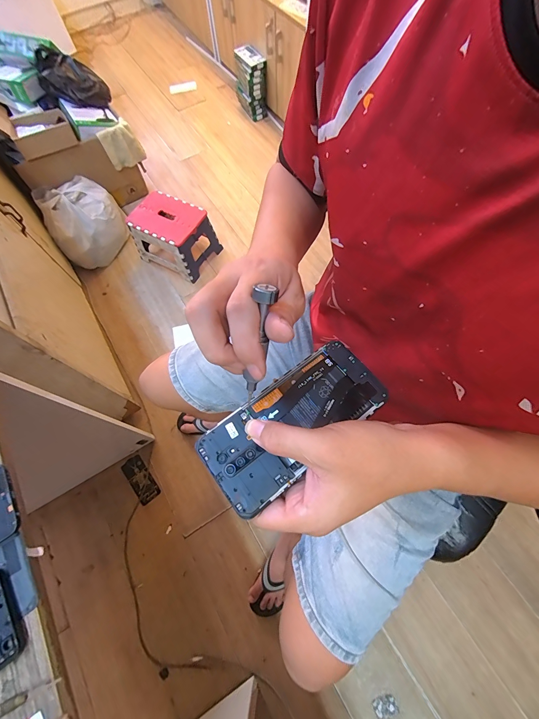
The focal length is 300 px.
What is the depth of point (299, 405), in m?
0.252
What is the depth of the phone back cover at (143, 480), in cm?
102.2
